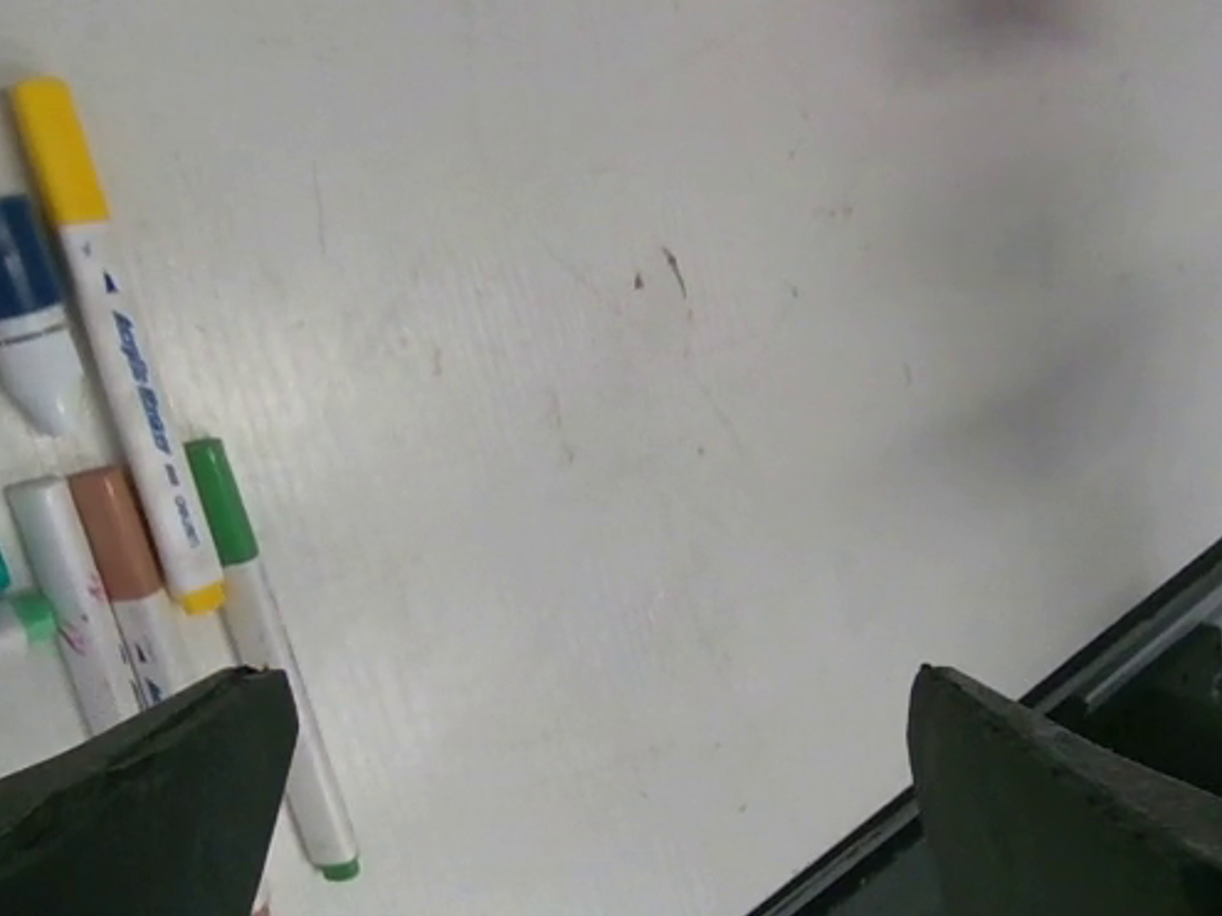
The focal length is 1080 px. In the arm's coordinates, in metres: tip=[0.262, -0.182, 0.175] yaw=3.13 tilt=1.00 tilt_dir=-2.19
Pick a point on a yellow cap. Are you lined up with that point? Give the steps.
Yellow cap: at (40, 99)
Spot straight below the gripper: (202, 580)
Gap right in the picture ~ -0.030 m
Gap up in the picture ~ 0.106 m
Picture right, in the arm's axes = (cos(yaw), sin(yaw)) = (cos(3.13), sin(3.13)) = (-1.000, 0.012)
Picture up, in the arm's axes = (-sin(yaw), cos(yaw)) = (-0.012, -1.000)
Move = gap right * picture right + gap up * picture up = -0.030 * (-1.000, 0.012) + 0.106 * (-0.012, -1.000) = (0.029, -0.106) m
Target = tip + move = (0.262, -0.182) + (0.029, -0.106) = (0.291, -0.288) m
Length of the move = sqrt(0.029**2 + (-0.106)**2) = 0.110 m
Lined up (within 0.02 m)? 0.110 >= 0.02, so no
